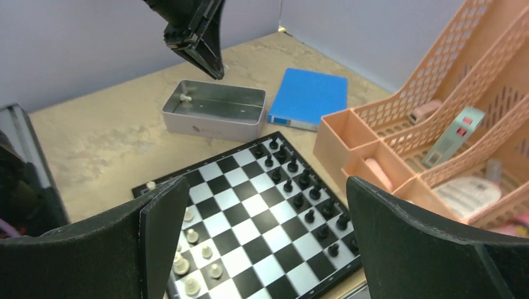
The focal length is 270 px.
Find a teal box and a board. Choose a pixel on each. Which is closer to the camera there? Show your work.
Teal box: pixel (465, 124), depth ≈ 42.3 cm
Board: pixel (269, 246), depth ≈ 37.8 cm
Comparison: 37.8 < 42.3
Closer to the camera: board
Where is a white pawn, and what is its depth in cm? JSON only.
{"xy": [181, 263], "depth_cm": 34.2}
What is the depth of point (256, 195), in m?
0.433
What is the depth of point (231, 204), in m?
0.420
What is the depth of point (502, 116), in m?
0.484
